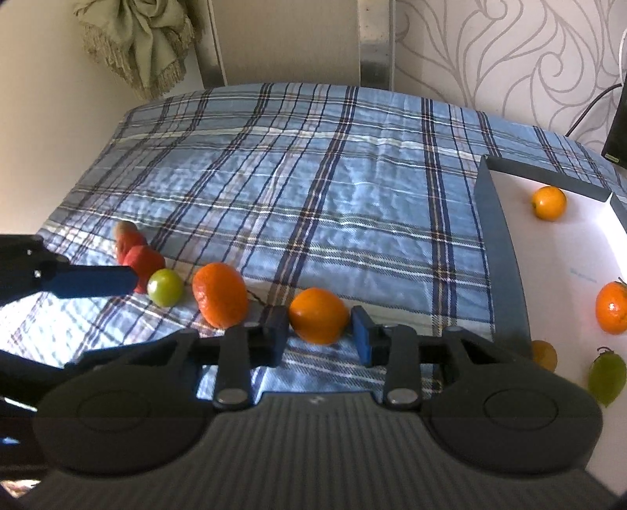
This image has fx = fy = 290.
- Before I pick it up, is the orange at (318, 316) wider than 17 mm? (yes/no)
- Yes.
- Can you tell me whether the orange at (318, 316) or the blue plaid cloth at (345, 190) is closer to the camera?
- The orange is closer.
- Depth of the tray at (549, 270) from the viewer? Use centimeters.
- 17.2 cm.
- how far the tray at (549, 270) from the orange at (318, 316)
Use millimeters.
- Estimated: 182 mm.
